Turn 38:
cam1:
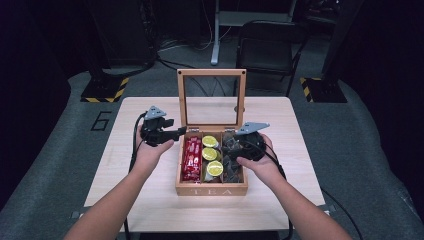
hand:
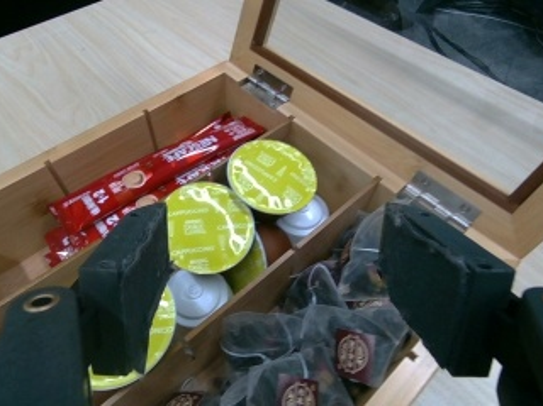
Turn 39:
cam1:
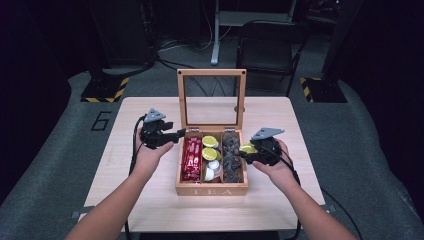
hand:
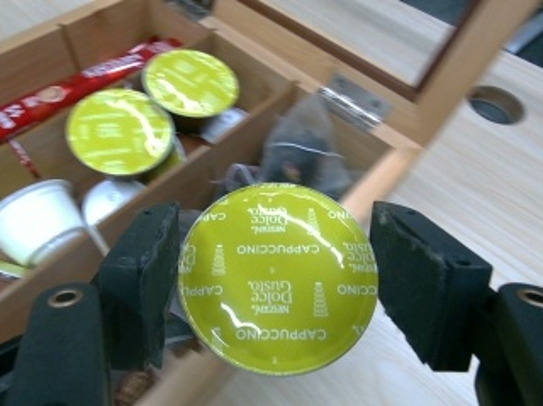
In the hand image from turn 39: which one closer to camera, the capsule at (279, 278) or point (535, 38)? The capsule at (279, 278)
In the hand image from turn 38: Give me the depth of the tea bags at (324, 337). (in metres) 0.180 m
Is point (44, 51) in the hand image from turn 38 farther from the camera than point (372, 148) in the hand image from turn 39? Yep
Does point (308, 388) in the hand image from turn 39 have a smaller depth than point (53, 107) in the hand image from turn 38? Yep
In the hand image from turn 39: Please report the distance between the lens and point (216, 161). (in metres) 0.197 m
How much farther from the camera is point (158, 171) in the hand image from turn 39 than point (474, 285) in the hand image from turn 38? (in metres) 0.139 m
